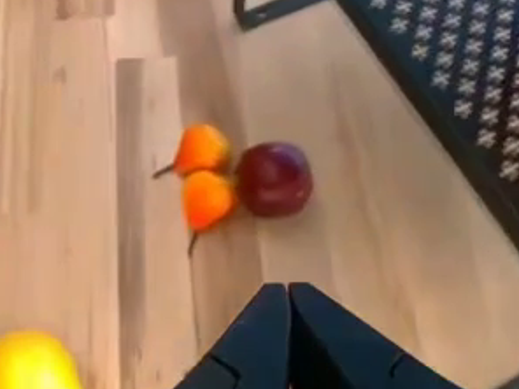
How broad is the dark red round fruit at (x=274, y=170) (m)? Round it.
0.04 m.
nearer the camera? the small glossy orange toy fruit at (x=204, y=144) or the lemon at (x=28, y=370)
The lemon.
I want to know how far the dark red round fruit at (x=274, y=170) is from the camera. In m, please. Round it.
0.33 m.
